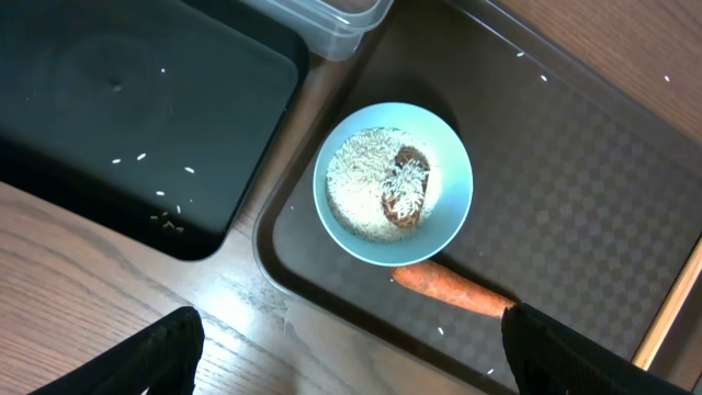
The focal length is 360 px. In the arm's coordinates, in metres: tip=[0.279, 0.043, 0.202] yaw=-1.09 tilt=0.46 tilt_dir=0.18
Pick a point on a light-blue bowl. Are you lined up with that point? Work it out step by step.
Light-blue bowl: pixel (400, 115)
Spot straight below the gripper: (316, 233)
Gap right in the picture: about 0.063 m
Gap up in the picture: about 0.096 m
Picture right, in the arm's axes = (cos(yaw), sin(yaw)) = (cos(-1.09), sin(-1.09)) = (0.462, -0.887)
Picture up, in the arm's axes = (-sin(yaw), cos(yaw)) = (0.887, 0.462)
Move = gap right * picture right + gap up * picture up = 0.063 * (0.462, -0.887) + 0.096 * (0.887, 0.462) = (0.114, -0.012) m
Goal = tip + move = (0.279, 0.043) + (0.114, -0.012) = (0.393, 0.031) m
Distance to move = sqrt(0.114^2 + (-0.012)^2) = 0.115 m
Lined up (within 0.02 m)? 0.115 >= 0.02, so no
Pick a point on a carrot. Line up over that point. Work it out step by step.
Carrot: pixel (425, 275)
Spot straight below the gripper: (316, 233)
Gap right in the picture: about 0.085 m
Gap up in the picture: about -0.031 m
Picture right, in the arm's axes = (cos(yaw), sin(yaw)) = (cos(-1.09), sin(-1.09)) = (0.462, -0.887)
Picture up, in the arm's axes = (-sin(yaw), cos(yaw)) = (0.887, 0.462)
Move = gap right * picture right + gap up * picture up = 0.085 * (0.462, -0.887) + (-0.031) * (0.887, 0.462) = (0.012, -0.090) m
Goal = tip + move = (0.279, 0.043) + (0.012, -0.090) = (0.291, -0.047) m
Distance to move = sqrt(0.012^2 + (-0.090)^2) = 0.091 m
Lined up to begin with (within 0.02 m)? 0.091 >= 0.02, so no
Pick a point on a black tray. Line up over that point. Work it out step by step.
Black tray: pixel (576, 239)
Spot straight below the gripper: (316, 233)
Gap right in the picture: about 0.245 m
Gap up in the picture: about -0.007 m
Picture right, in the arm's axes = (cos(yaw), sin(yaw)) = (cos(-1.09), sin(-1.09)) = (0.462, -0.887)
Picture up, in the arm's axes = (-sin(yaw), cos(yaw)) = (0.887, 0.462)
Move = gap right * picture right + gap up * picture up = 0.245 * (0.462, -0.887) + (-0.007) * (0.887, 0.462) = (0.107, -0.221) m
Goal = tip + move = (0.279, 0.043) + (0.107, -0.221) = (0.386, -0.178) m
Distance to move = sqrt(0.107^2 + (-0.221)^2) = 0.246 m
Lined up to begin with (within 0.02 m)? 0.246 >= 0.02, so no
